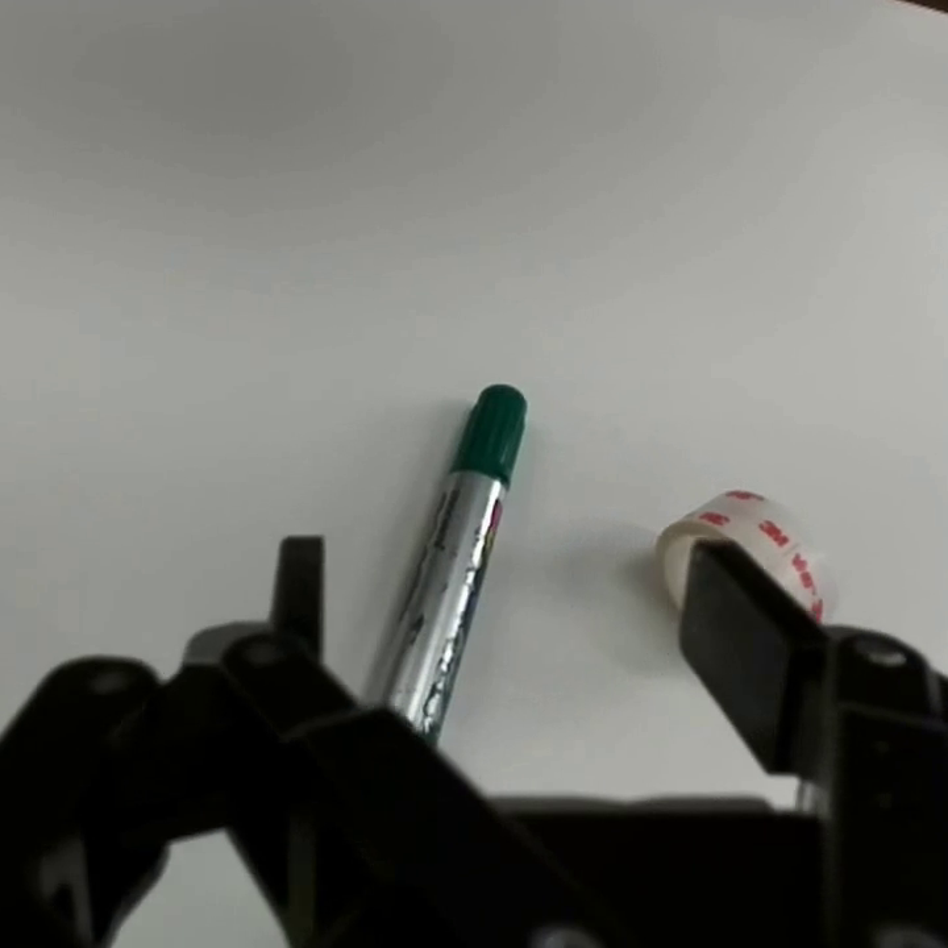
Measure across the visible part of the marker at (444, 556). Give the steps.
Physical size ≈ 1.8 cm
Edges: (420, 550), (485, 568)
Apparent size = √((485 - 420)² + (568 - 550)²) = 67 px
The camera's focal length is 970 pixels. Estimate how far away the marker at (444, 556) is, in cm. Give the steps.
Depth = focal length · physical size / apparent size = 970 · 1.8 / 67 = 26.1 cm
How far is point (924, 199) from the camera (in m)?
0.368
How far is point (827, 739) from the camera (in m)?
0.097
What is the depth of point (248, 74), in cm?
33.9
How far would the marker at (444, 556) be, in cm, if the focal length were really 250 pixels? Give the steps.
Depth = focal length · physical size / apparent size = 250 · 1.8 / 67 = 6.7 cm
